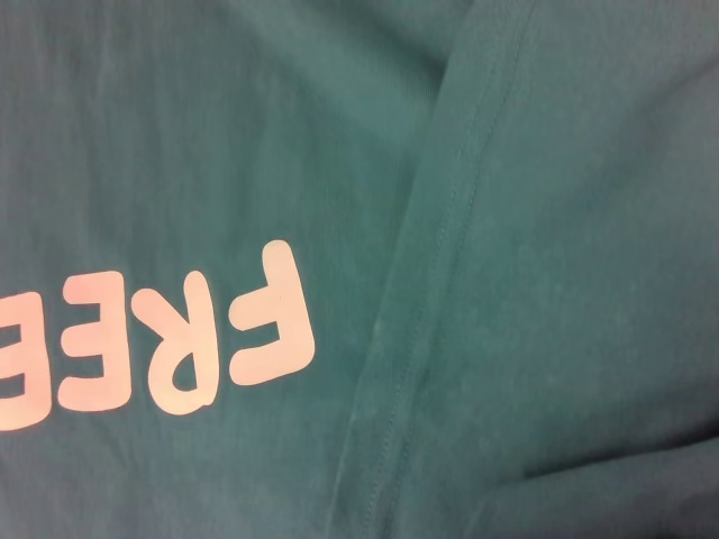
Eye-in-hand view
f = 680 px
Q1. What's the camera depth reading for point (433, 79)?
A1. 8.9 in

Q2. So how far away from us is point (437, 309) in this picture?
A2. 8.6 in

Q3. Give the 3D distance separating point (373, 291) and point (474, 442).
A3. 2.3 in

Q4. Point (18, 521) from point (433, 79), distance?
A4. 9.2 in

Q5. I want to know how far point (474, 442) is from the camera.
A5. 8.2 in

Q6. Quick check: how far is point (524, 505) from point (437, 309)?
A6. 2.5 in

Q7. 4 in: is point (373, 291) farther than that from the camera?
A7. Yes

